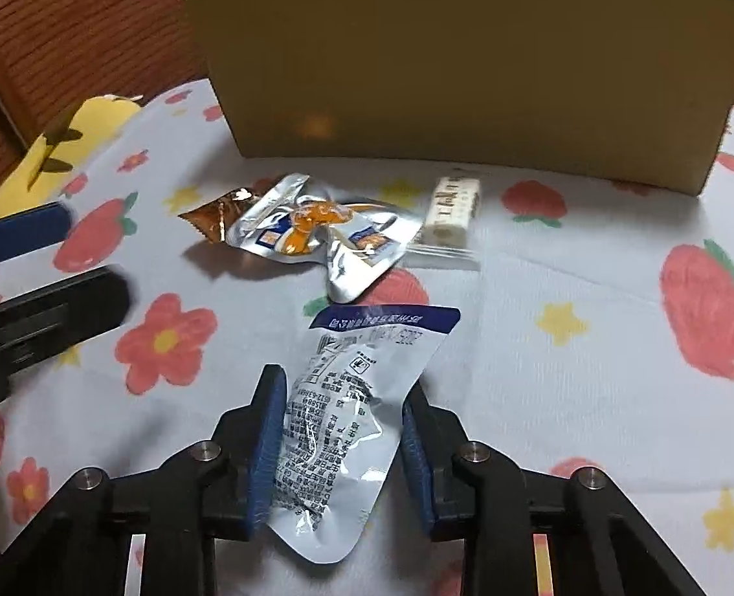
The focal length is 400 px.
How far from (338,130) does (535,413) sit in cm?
18.0

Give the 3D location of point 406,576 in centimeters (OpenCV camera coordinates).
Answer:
(1.4, 8.5, 9.9)

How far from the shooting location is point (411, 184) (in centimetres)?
20.8

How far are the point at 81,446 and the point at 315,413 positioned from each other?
0.120m

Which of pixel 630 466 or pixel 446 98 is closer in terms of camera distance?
pixel 630 466

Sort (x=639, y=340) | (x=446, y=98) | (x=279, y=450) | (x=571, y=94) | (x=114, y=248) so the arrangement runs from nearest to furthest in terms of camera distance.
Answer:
(x=279, y=450) → (x=639, y=340) → (x=571, y=94) → (x=446, y=98) → (x=114, y=248)

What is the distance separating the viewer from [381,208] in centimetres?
19.4

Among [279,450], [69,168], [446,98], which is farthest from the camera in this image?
[69,168]

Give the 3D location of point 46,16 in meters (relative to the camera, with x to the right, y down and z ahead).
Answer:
(-0.623, -0.549, 0.435)

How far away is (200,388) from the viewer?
0.491ft

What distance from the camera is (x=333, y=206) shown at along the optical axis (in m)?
0.182

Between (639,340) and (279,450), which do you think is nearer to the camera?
(279,450)

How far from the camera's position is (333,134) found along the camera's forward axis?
0.220 meters

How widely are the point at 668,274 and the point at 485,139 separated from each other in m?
0.117

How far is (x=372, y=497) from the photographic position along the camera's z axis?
0.098 m

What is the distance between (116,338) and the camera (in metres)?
0.172

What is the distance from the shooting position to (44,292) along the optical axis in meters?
0.077

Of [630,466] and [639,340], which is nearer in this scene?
[630,466]

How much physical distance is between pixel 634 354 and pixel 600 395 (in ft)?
0.079

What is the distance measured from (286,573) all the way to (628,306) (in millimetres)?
163

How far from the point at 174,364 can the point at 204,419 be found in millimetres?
33

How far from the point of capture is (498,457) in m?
0.077

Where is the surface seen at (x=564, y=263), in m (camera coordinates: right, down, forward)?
(0.088, -0.014, 0.161)
